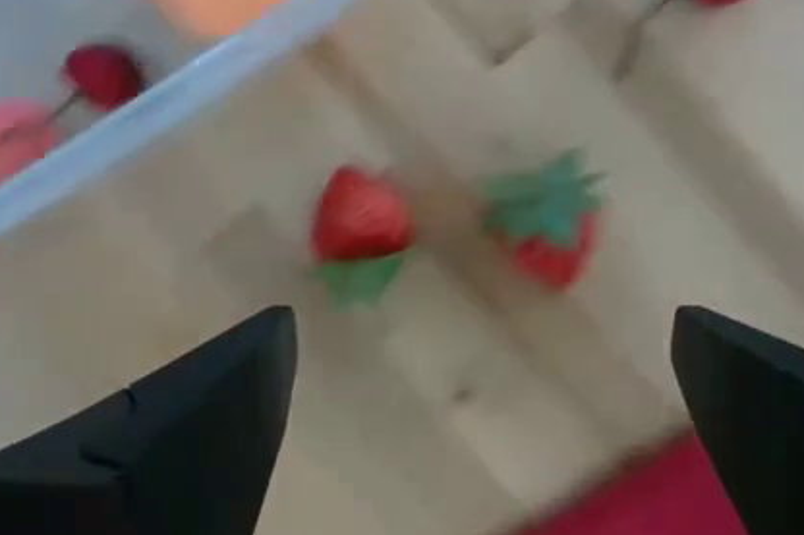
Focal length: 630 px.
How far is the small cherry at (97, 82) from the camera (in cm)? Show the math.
True size ≈ 2.1 cm
Edges: (95, 43), (100, 110)
Apparent size = sqrt((100 - 95)^2 + (110 - 43)^2) = 67 px
Distance from the camera = focal length * true size / apparent size = 630 * 2.1 / 67 = 19.7 cm
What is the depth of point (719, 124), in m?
0.201
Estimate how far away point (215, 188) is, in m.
0.208
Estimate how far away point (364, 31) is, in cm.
20.3
